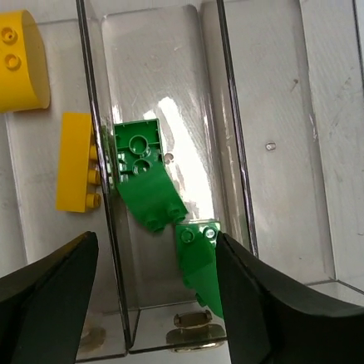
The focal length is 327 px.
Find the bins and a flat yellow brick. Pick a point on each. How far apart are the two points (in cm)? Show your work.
Bins: at (282, 166), depth ≈ 24.7 cm
Flat yellow brick: at (76, 162), depth ≈ 21.0 cm
Difference across the image ≈ 14.5 cm
Depth difference = 24.7 - 21.0 = 3.7 cm
Distance = sqrt(difference across the image^2 + depth difference^2) = sqrt(14.5^2 + 3.7^2) = 15.0 cm
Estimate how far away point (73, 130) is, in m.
0.209
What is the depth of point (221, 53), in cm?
24.1
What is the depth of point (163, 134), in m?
0.244
